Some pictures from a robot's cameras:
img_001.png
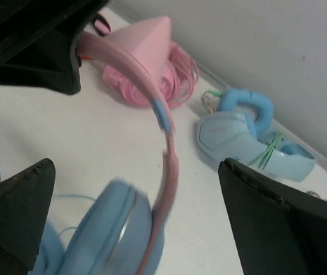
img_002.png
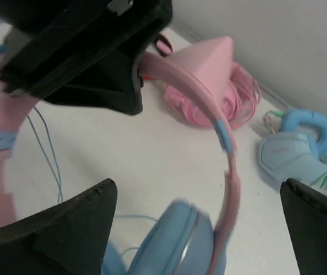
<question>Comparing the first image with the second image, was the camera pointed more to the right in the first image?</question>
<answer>yes</answer>
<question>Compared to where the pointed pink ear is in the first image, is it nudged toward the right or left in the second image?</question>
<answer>right</answer>
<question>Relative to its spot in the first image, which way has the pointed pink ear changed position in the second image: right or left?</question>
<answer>right</answer>
